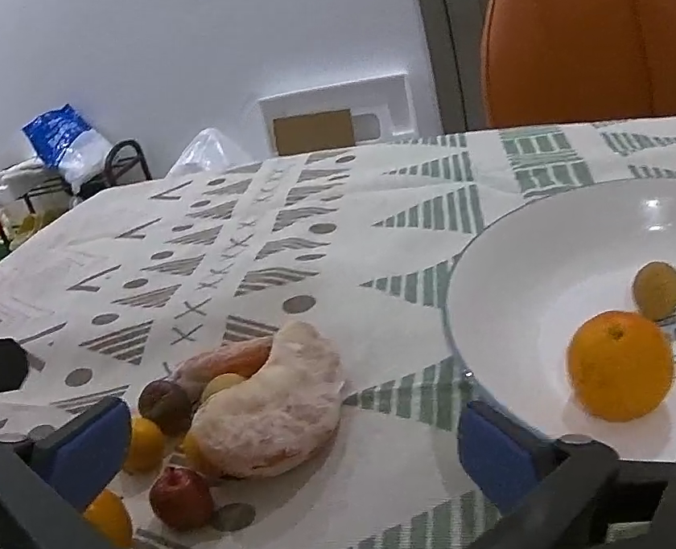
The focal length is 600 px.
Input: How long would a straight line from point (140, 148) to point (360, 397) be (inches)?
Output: ~73.0 inches.
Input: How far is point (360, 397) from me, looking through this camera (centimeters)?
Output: ~25.4 centimeters.
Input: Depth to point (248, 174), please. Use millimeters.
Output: ~550 millimeters.
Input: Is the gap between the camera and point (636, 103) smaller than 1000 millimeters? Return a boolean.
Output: True
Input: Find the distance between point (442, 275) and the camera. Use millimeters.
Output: ~324 millimeters.
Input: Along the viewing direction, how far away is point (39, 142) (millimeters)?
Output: ~1748 millimeters.
